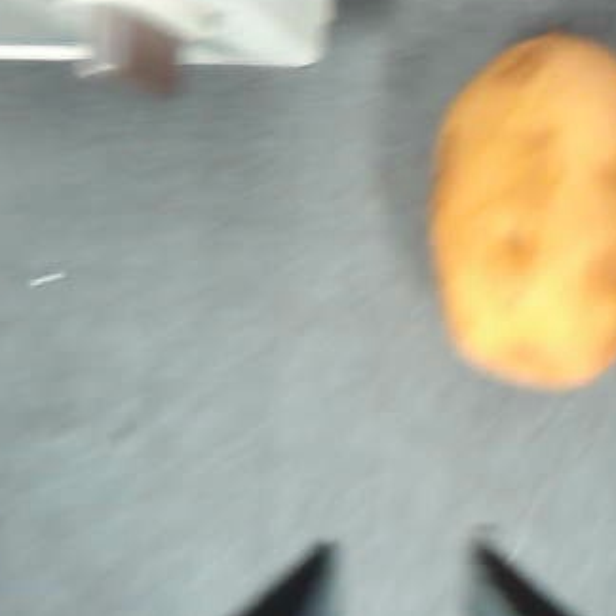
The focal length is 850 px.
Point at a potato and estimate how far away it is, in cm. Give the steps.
Pixel: (540, 225)
Edges: (542, 37), (542, 386)
Size in the image = 386 - 37 = 349 px
Actual size: about 9.6 cm
Depth = focal length * actual size / size in the image = 850 * 9.6 / 349 = 23.4 cm
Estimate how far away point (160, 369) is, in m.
0.31
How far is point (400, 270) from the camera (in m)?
0.29
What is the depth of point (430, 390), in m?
0.29
